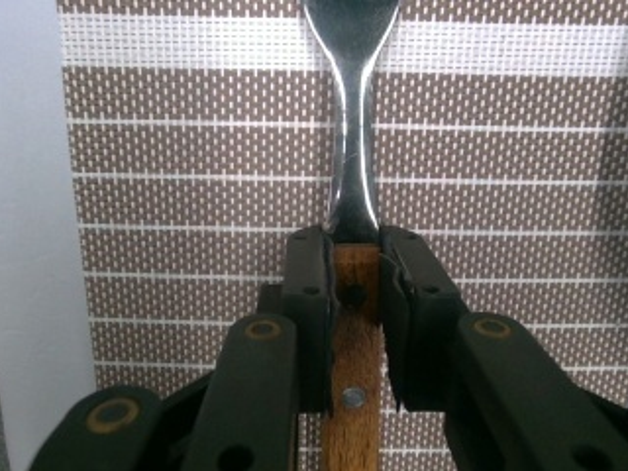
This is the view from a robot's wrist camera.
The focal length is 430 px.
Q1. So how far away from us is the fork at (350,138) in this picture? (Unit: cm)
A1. 8.9 centimetres or so.

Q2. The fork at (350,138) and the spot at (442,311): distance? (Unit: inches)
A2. Roughly 1.6 inches in a straight line.

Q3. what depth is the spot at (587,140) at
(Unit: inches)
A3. Around 4.1 inches.

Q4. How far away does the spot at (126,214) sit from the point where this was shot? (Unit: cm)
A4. It's about 10.7 centimetres away.

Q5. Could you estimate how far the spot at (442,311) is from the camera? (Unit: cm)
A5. About 7.3 centimetres.

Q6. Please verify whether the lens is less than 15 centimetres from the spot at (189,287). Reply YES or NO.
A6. YES.

